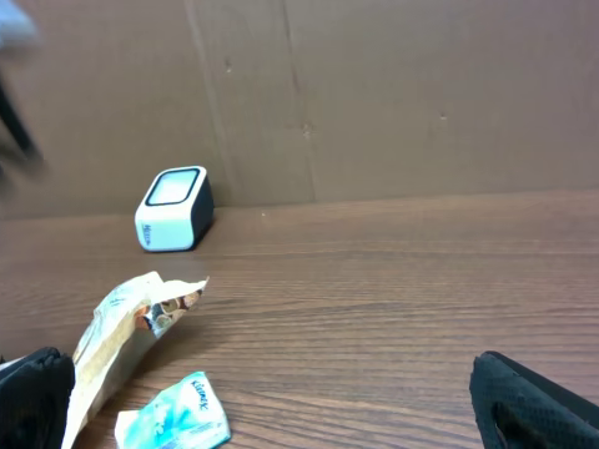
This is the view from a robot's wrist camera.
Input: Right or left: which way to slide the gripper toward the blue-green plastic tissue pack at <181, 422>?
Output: left
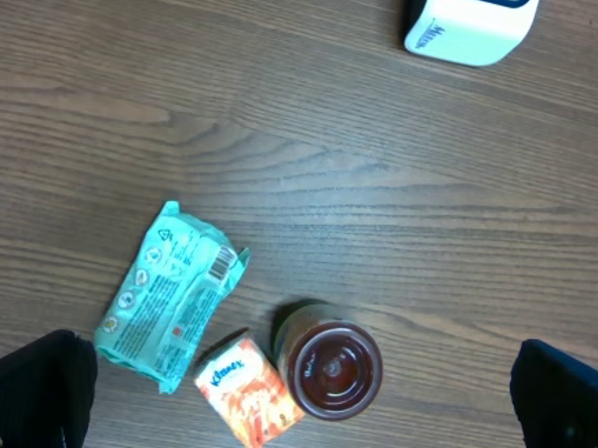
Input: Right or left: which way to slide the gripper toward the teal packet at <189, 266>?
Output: left
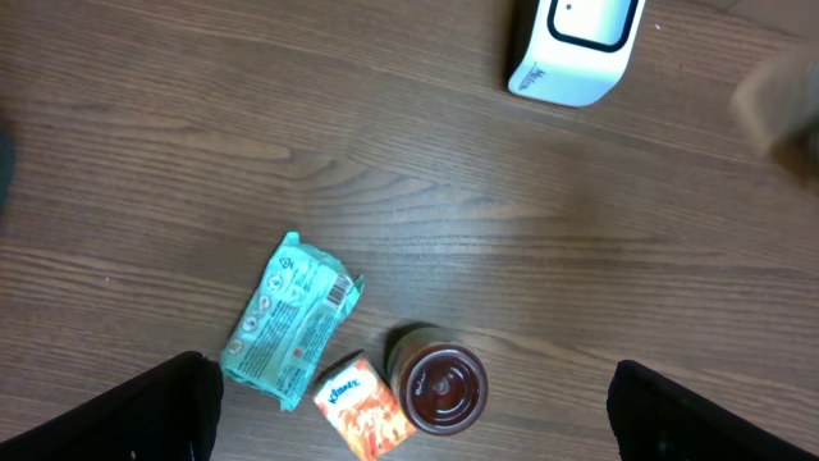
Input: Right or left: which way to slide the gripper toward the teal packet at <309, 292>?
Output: left
